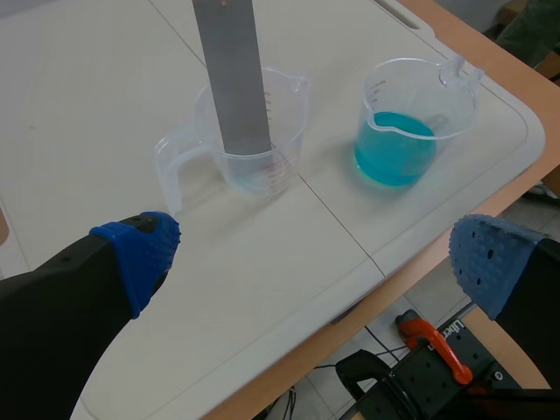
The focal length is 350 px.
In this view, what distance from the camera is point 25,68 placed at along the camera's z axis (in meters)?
0.41

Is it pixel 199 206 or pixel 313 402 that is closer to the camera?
pixel 199 206

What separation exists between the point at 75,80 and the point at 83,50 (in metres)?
0.05

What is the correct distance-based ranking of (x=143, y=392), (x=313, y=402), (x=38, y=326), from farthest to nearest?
(x=313, y=402)
(x=143, y=392)
(x=38, y=326)

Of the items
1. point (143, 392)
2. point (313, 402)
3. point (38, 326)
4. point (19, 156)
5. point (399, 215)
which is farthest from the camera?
point (313, 402)

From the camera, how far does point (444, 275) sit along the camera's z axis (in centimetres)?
130.2

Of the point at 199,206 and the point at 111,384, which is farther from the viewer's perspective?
the point at 199,206

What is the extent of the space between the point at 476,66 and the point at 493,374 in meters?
0.63

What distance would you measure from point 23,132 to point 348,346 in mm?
1094

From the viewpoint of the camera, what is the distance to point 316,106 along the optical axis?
38.8 centimetres

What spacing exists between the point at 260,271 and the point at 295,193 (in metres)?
0.09

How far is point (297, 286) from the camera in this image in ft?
0.97

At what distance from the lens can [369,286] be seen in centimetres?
29.6

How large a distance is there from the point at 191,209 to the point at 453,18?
833 millimetres

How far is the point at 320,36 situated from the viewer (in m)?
0.44

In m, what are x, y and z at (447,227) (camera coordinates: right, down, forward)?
(0.154, 0.010, 0.320)

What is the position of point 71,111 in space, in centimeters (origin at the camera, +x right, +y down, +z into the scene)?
(-23.7, -11.8, 38.2)

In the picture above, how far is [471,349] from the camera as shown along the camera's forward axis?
18.33 inches

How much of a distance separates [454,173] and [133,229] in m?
0.34

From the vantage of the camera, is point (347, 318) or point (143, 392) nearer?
point (143, 392)

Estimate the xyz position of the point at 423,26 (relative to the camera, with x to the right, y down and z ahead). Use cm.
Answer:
(19.4, -26.2, 46.9)

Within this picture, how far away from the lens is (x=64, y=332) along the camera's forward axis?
0.228 feet

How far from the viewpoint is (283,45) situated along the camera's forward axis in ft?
1.42
